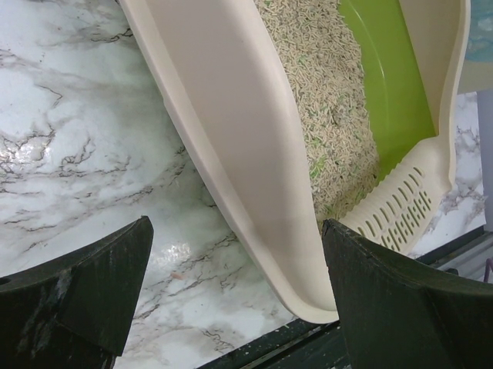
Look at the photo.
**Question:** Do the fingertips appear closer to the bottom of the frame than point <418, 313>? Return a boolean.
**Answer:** false

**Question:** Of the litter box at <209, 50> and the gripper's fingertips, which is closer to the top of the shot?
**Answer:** the litter box at <209, 50>

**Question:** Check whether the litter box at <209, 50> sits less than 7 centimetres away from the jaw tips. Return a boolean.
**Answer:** false

